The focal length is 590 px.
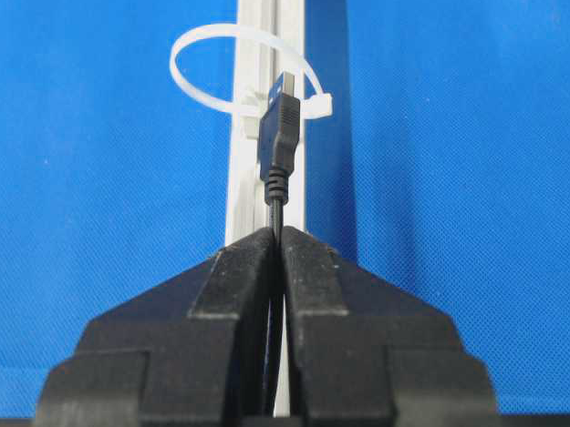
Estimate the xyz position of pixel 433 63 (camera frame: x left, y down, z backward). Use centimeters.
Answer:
(-7.1, -7.2, -28.4)

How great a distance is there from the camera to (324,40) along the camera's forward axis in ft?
0.946

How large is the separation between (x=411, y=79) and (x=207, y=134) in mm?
99

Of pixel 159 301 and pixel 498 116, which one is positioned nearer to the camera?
pixel 159 301

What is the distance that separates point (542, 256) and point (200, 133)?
15.4cm

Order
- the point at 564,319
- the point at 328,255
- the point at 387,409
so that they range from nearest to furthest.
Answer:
the point at 387,409, the point at 328,255, the point at 564,319

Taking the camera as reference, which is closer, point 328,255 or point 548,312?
point 328,255

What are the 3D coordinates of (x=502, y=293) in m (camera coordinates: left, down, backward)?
(-0.087, 0.032, -0.236)

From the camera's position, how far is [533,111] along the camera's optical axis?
0.274 metres

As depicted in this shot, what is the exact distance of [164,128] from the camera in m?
0.265

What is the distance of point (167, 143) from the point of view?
0.859 feet

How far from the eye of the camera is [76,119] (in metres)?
0.266

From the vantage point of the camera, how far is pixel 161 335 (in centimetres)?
8.5

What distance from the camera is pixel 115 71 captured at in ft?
0.912

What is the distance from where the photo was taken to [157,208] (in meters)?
0.248

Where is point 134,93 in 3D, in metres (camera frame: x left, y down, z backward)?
(0.069, -0.055, -0.273)

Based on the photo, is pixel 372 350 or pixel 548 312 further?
pixel 548 312

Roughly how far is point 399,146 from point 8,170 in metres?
0.170

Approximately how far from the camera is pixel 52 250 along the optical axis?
238 millimetres

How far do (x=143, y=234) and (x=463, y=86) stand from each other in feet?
0.529

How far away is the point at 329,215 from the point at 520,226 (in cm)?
8.0

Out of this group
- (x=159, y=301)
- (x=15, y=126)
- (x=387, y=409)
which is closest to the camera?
(x=387, y=409)

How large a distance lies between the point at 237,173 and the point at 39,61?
0.414 feet
